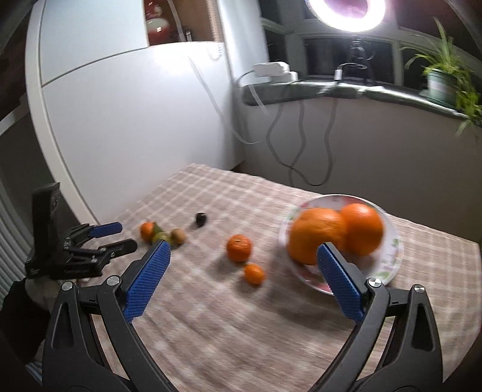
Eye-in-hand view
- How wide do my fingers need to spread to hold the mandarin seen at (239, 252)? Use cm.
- 3.6cm
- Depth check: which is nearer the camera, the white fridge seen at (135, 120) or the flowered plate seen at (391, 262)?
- the flowered plate
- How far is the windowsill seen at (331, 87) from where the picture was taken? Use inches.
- 17.0in
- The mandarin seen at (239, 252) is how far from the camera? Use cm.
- 23.8cm
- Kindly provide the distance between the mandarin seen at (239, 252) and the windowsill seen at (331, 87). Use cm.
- 49.8cm
